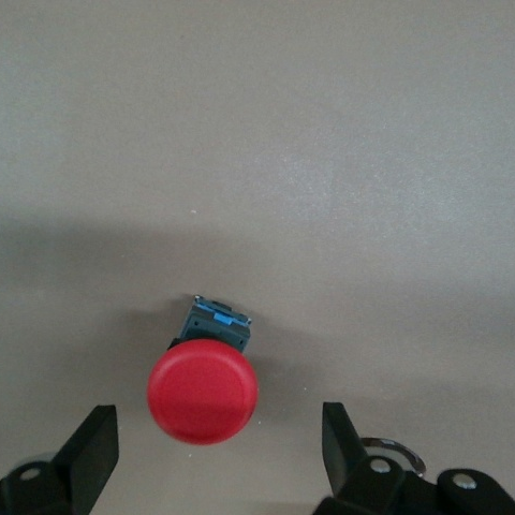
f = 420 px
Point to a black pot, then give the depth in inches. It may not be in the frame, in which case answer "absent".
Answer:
absent
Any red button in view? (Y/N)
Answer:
Y
